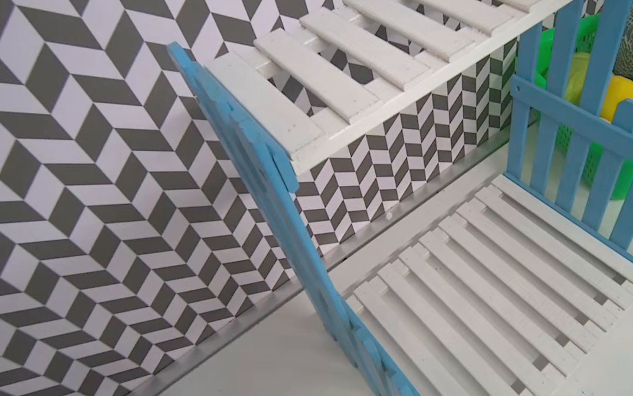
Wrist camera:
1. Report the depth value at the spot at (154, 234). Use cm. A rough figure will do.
That's 40 cm.
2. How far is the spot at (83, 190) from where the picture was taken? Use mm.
It's 356 mm away.
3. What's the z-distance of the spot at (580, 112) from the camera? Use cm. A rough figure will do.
34 cm or so.
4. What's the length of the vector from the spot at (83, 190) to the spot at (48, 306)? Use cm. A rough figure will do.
Close to 11 cm.
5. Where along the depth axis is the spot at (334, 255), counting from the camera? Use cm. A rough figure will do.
The depth is 50 cm.
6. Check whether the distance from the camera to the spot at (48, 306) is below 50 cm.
Yes
